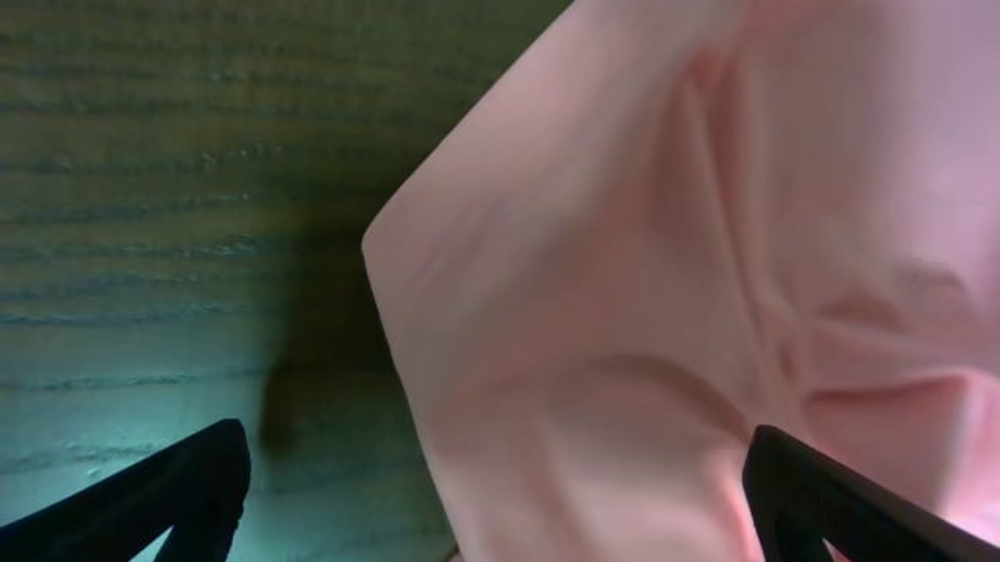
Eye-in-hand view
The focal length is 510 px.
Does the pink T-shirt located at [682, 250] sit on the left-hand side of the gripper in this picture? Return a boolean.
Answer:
False
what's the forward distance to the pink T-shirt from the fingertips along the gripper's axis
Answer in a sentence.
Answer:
I'd say 1.5 in.
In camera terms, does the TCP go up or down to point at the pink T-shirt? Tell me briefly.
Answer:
Needs to go up.
